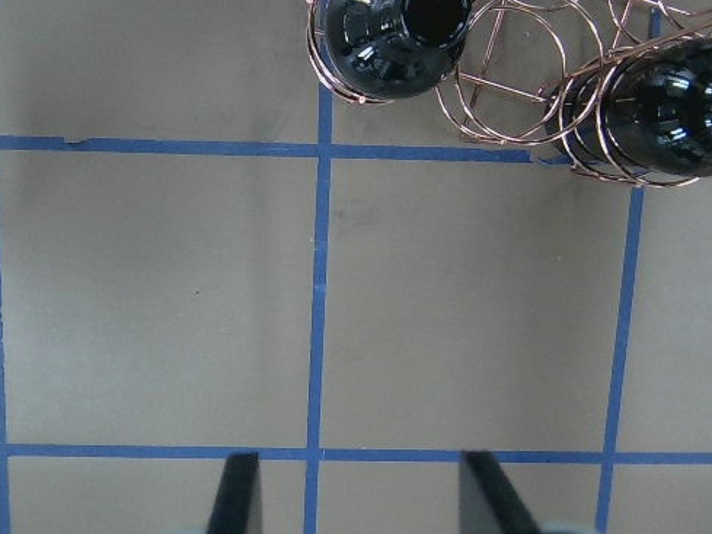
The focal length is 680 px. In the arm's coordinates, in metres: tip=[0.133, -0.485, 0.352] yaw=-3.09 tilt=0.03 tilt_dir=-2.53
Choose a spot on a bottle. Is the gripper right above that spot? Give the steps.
Bottle: at (395, 16)
Where the gripper would land: (314, 273)
Gap right in the picture: about 0.025 m
Gap up in the picture: about 0.131 m
Picture right, in the arm's axes = (cos(yaw), sin(yaw)) = (cos(-3.09), sin(-3.09)) = (-0.999, -0.052)
Picture up, in the arm's axes = (-sin(yaw), cos(yaw)) = (0.052, -0.999)
Move = gap right * picture right + gap up * picture up = 0.025 * (-0.999, -0.052) + 0.131 * (0.052, -0.999) = (-0.018, -0.132) m
New position = tip + move = (0.133, -0.485) + (-0.018, -0.132) = (0.115, -0.617) m
Length of the move = sqrt((-0.018)^2 + (-0.132)^2) = 0.133 m
Lined up (within 0.02 m)? 0.133 >= 0.02, so no
